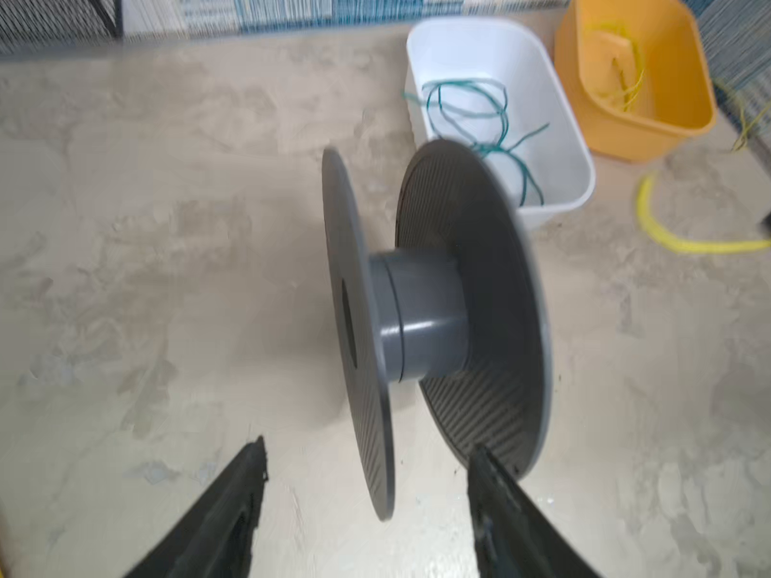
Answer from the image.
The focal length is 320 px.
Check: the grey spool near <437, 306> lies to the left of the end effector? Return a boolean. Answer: False
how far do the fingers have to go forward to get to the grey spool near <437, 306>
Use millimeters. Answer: Approximately 74 millimeters.
